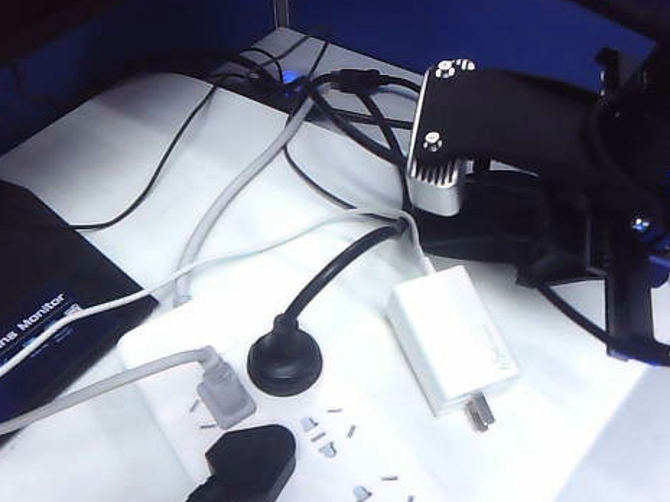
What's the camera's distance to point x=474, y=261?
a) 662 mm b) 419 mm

b)

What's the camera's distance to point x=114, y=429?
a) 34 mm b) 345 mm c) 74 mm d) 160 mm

b)

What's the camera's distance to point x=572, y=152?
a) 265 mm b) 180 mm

a)

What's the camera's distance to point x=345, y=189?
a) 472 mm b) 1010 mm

a)

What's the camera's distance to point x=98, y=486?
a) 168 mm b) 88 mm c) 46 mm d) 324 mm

d)

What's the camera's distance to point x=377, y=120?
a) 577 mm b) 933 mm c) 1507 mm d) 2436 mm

a)

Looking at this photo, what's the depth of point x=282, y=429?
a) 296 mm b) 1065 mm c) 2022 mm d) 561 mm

a)

